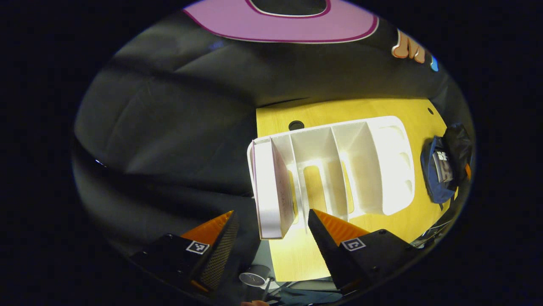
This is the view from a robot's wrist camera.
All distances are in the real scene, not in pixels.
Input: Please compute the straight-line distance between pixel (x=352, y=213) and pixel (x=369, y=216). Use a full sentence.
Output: The straight-line distance between pixel (x=352, y=213) and pixel (x=369, y=216) is 0.073m.
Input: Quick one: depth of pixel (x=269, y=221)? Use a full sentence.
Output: Pixel (x=269, y=221) lies at roughly 0.166m from the camera.
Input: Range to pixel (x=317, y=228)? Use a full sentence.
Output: The estimated depth of pixel (x=317, y=228) from the camera is 0.105m.
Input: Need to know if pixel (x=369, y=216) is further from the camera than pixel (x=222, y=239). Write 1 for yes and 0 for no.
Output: 1
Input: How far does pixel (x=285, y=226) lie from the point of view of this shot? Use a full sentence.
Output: Judging by eye, pixel (x=285, y=226) is 0.190m from the camera.
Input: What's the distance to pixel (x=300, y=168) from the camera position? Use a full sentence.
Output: The photo places pixel (x=300, y=168) at a depth of 0.419m.
